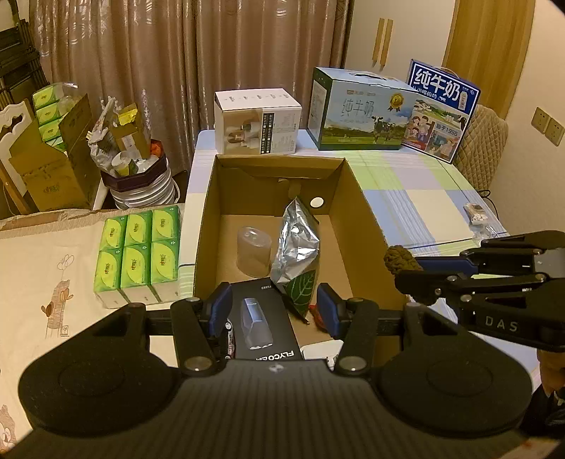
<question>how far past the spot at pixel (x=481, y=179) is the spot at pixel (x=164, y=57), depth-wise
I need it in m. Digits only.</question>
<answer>0.258</answer>
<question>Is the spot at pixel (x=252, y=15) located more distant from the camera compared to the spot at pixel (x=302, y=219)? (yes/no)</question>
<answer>yes</answer>
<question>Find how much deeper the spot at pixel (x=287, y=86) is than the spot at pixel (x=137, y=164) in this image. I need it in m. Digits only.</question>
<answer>0.489</answer>
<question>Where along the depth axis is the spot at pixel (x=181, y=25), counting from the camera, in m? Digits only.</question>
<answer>1.026</answer>
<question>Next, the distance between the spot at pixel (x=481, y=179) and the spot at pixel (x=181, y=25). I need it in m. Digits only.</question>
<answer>1.660</answer>
